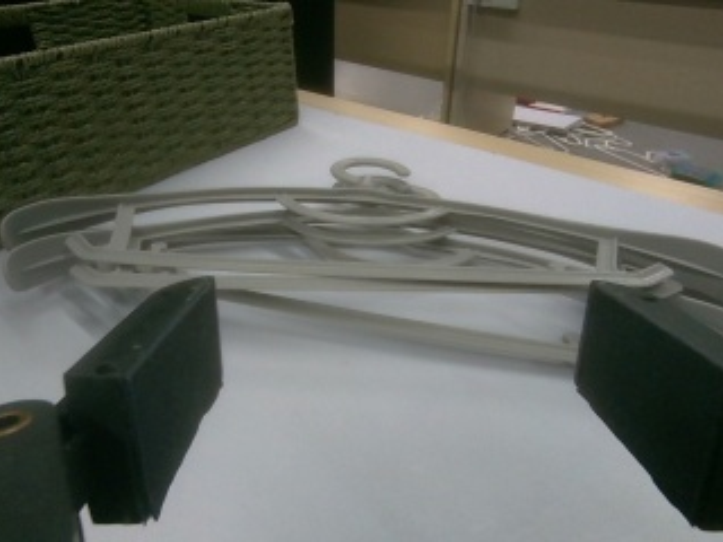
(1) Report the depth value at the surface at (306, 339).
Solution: 27.8 centimeters or so.
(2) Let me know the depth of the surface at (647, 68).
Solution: About 142.9 centimeters from the camera.
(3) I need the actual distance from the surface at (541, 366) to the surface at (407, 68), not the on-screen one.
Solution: ~175.6 centimeters
